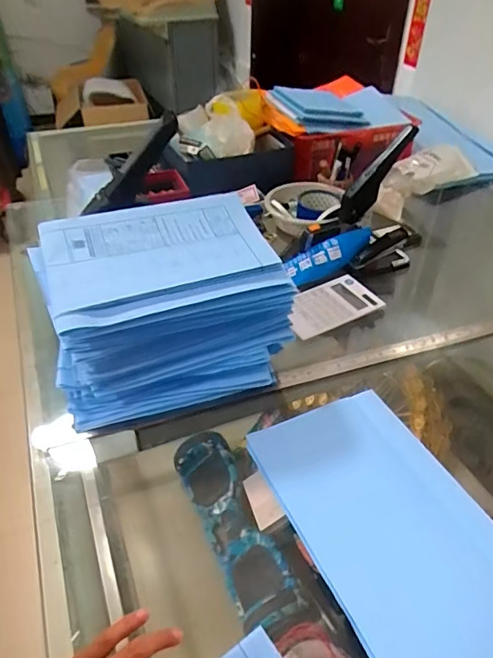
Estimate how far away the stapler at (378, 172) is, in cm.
94.3
